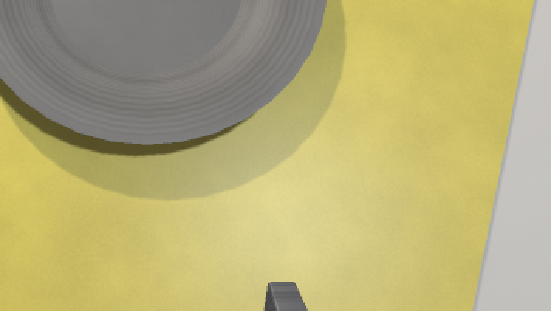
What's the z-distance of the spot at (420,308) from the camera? 9.1 inches
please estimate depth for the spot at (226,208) 8.7 inches
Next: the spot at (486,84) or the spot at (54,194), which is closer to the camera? the spot at (54,194)
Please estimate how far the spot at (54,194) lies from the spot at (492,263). 6.4 inches
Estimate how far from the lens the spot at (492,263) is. 9.5 inches
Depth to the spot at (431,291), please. 9.2 inches
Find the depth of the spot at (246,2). 9.3 inches
